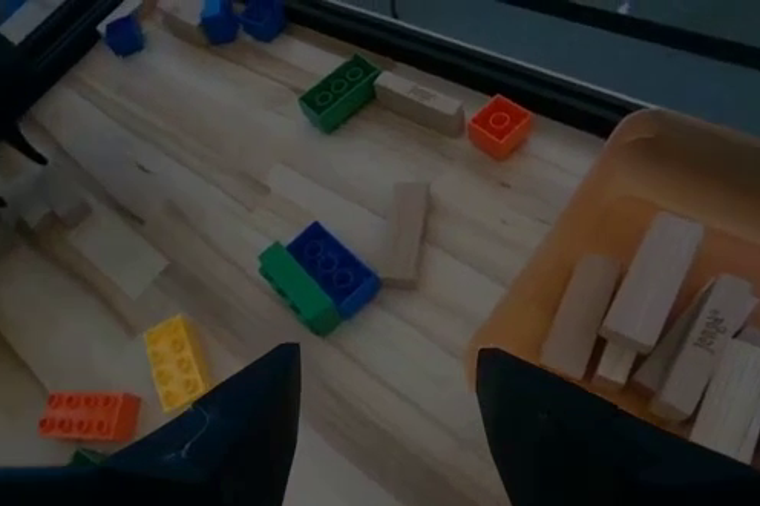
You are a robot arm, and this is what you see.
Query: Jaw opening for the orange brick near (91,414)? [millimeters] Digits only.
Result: 32
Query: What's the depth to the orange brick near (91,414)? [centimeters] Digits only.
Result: 34
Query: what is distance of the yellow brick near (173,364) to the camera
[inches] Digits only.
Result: 13
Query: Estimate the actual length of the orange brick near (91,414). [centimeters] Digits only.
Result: 7
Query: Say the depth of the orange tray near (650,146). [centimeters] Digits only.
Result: 29
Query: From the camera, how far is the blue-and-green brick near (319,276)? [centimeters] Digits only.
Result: 33
